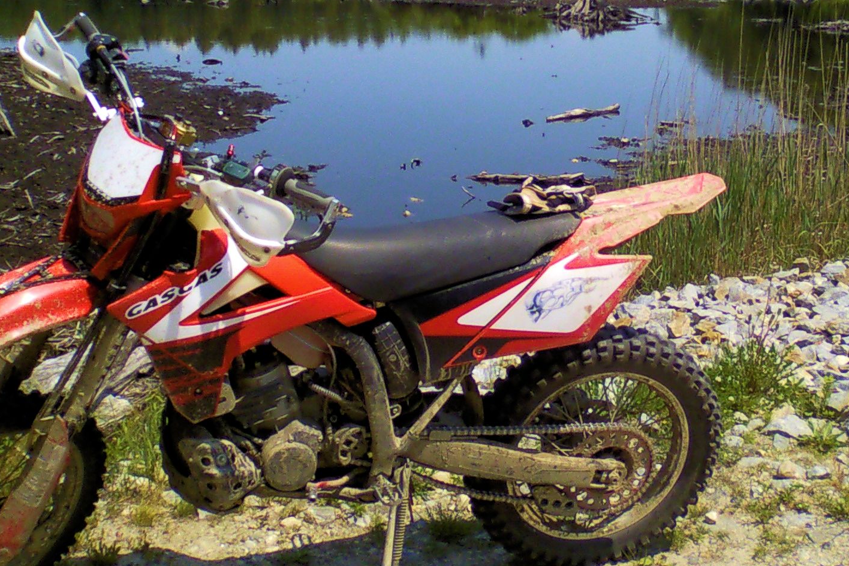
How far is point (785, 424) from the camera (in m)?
3.742
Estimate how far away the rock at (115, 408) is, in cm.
400.8
